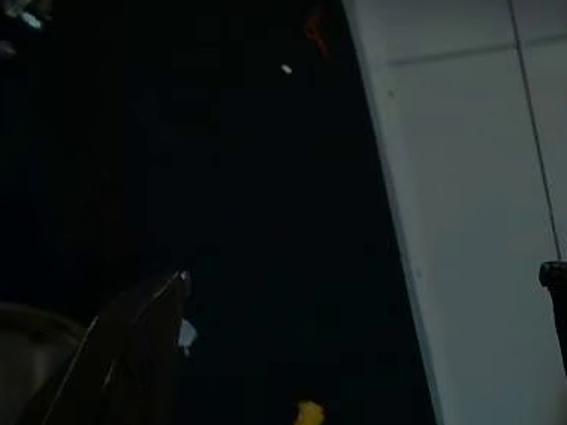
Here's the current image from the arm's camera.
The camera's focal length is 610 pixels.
depth of the spot at pixel (361, 14) = 63.5 centimetres.
the spot at pixel (286, 48) distance from lens = 61.8 centimetres.
far object the spot at pixel (120, 352) vs the spot at pixel (410, 214) = The spot at pixel (410, 214).
the spot at pixel (543, 174) camera depth = 71.7 centimetres.
measured distance the spot at pixel (543, 174) to the spot at pixel (361, 14) = 29.7 centimetres.
